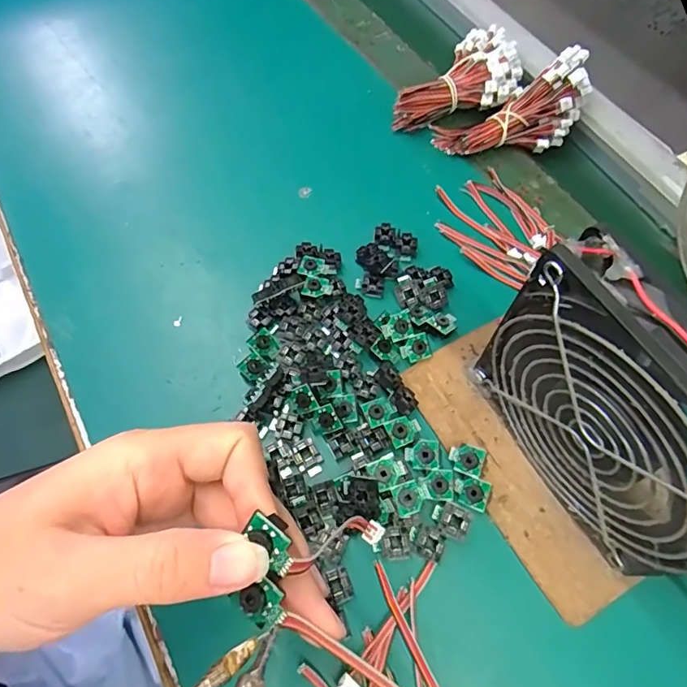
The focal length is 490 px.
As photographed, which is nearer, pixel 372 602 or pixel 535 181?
pixel 372 602

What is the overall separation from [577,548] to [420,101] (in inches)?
11.92

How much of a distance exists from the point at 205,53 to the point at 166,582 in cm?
41.7

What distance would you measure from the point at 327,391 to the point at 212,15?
0.373 m

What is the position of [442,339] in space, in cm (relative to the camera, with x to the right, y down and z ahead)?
(5.9, -0.2, 29.2)

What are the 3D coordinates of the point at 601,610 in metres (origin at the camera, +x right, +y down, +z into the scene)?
(0.119, 0.123, 0.232)

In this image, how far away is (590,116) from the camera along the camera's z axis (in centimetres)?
35.1

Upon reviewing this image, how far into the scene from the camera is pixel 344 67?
1.298 ft

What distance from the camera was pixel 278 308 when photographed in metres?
0.294

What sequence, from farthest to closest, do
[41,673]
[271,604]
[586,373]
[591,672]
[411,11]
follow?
[411,11]
[41,673]
[591,672]
[586,373]
[271,604]

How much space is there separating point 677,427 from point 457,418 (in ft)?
0.402

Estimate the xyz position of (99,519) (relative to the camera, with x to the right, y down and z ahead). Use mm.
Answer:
(-75, 54, 150)

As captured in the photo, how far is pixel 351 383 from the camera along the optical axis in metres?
0.275

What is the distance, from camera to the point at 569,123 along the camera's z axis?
1.134ft

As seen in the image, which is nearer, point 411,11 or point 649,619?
point 649,619

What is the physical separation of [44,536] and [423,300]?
0.725 feet

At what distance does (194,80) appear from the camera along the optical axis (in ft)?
1.276

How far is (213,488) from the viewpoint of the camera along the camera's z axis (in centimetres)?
16.9

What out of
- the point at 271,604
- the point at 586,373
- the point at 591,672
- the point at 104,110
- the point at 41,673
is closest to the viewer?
the point at 271,604

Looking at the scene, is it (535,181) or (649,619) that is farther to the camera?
(535,181)

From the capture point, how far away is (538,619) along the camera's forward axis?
0.232m

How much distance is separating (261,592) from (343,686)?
100mm

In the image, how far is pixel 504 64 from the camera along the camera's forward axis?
345 millimetres
